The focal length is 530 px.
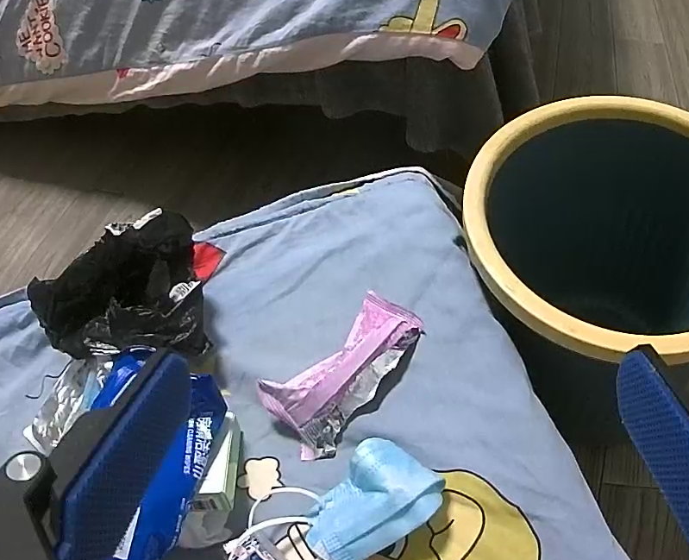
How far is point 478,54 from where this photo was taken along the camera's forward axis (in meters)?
0.400

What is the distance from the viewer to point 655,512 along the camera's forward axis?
0.428 meters

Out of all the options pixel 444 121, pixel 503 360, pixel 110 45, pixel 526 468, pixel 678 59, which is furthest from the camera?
pixel 678 59

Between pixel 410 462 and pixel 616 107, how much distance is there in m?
0.347

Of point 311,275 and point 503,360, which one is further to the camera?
point 311,275

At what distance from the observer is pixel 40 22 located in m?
0.739

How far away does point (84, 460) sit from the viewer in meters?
0.076

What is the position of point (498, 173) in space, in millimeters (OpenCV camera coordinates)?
(123, -84, 405)

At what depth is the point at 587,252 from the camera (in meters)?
0.517

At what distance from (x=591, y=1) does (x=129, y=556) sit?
1.329 meters

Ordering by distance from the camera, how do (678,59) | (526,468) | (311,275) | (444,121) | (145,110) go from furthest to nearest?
(145,110)
(678,59)
(444,121)
(311,275)
(526,468)

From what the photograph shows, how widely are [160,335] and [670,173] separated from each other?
0.445 meters

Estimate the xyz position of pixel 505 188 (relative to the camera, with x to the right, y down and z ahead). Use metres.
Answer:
(0.134, -0.075, 0.422)

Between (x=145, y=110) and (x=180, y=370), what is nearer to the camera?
(x=180, y=370)

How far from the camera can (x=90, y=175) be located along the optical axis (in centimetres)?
96.8

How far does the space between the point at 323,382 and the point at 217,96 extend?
22.11 inches

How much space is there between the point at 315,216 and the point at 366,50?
6.35 inches

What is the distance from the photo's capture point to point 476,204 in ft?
1.211

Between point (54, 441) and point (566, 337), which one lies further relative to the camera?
point (54, 441)

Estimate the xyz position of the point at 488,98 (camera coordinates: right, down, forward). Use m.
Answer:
(0.161, -0.203, 0.557)

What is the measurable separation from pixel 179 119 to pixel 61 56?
29.7cm

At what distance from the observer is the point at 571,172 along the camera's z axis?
45.1 cm

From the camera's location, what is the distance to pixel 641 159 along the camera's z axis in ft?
1.393
